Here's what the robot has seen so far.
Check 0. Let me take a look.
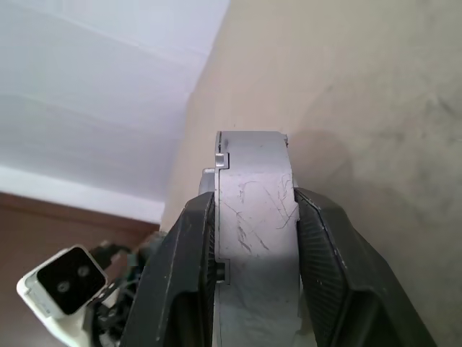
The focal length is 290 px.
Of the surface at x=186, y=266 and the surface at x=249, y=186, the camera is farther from the surface at x=249, y=186.
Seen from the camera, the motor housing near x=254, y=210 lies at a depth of 8 centimetres.
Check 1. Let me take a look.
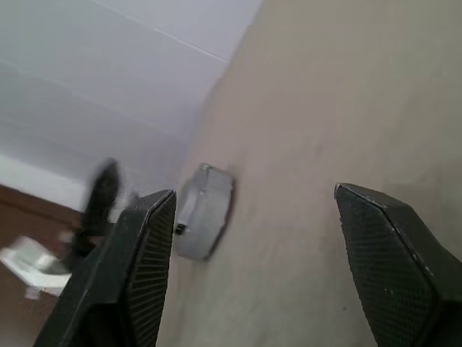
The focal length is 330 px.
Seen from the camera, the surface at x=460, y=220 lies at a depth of 8 centimetres.
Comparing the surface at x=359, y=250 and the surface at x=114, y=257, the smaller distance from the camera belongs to the surface at x=114, y=257.
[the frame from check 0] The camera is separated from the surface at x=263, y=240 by 8 centimetres.
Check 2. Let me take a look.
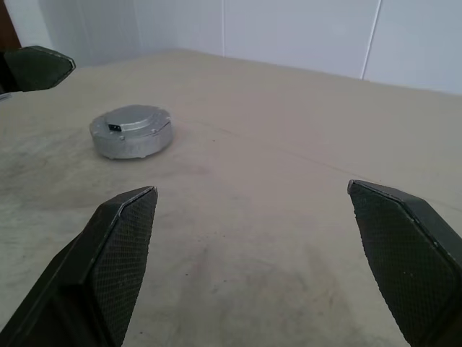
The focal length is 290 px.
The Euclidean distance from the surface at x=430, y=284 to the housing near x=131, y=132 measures 29 centimetres.
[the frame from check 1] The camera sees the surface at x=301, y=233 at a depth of 14 centimetres.
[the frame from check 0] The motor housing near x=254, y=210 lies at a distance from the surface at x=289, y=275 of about 2 centimetres.
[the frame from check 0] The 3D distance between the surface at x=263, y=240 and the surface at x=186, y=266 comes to 3 centimetres.
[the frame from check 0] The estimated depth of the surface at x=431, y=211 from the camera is 8 centimetres.
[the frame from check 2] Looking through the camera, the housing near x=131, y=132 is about 30 centimetres away.
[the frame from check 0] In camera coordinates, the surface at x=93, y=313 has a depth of 22 centimetres.
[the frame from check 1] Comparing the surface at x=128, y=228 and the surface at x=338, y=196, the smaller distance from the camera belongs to the surface at x=128, y=228.
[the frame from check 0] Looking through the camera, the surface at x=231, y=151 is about 10 centimetres away.
